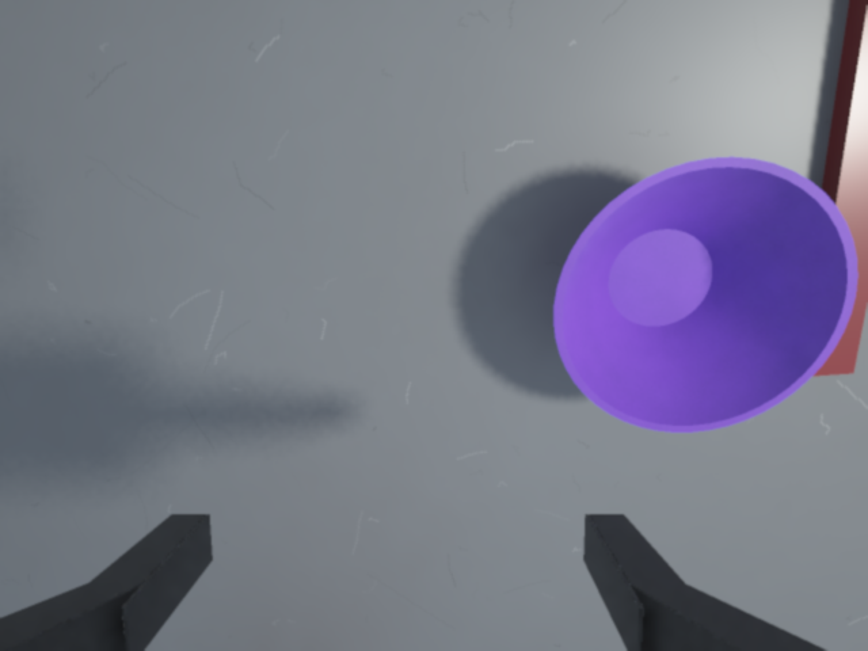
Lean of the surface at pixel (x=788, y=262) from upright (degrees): 34 deg
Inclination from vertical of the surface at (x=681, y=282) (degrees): 90 deg
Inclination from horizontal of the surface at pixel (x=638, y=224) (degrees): 53 deg
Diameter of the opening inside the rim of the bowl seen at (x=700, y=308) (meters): 0.086 metres
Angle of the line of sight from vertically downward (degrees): 21 deg
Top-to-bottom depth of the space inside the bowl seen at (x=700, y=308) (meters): 0.036 metres
